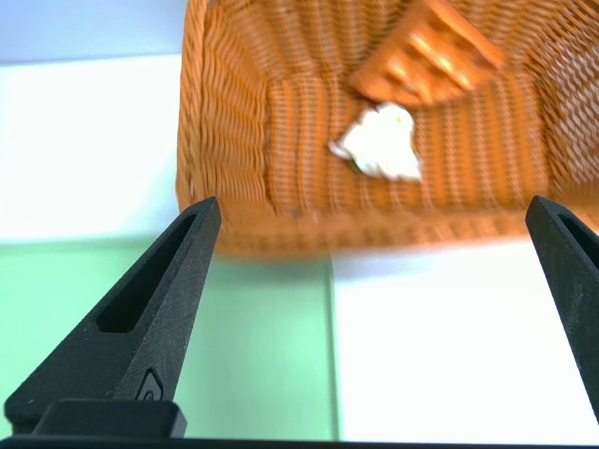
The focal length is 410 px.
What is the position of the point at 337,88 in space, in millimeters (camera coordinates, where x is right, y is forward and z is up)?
(33, 342, 116)

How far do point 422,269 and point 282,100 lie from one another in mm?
179

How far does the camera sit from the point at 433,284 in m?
0.30

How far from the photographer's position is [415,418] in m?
0.28

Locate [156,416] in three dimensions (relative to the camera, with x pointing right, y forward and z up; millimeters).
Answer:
(-20, 58, -27)

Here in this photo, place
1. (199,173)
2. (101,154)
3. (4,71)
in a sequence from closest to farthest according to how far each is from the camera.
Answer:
(199,173), (101,154), (4,71)

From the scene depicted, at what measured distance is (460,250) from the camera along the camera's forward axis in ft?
1.00

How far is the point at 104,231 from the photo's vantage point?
1.103ft

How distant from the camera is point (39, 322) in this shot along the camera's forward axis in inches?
12.63

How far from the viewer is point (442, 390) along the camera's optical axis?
0.917 feet

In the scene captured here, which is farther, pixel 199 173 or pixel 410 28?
pixel 410 28

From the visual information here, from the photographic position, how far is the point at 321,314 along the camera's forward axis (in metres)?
0.30

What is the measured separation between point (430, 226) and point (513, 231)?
4.7 cm

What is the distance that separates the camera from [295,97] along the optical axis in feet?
1.12

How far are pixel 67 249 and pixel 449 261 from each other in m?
0.30

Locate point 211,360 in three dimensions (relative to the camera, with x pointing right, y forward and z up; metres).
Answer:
(-0.063, 0.301, -0.099)

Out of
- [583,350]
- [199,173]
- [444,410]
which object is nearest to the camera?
[583,350]

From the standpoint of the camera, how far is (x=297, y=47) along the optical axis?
32.8 centimetres

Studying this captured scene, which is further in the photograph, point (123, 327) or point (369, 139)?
point (369, 139)

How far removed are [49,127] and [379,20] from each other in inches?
11.48

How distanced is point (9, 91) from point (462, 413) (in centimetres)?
46.0

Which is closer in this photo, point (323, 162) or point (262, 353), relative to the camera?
point (262, 353)

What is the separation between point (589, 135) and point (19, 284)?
439 millimetres
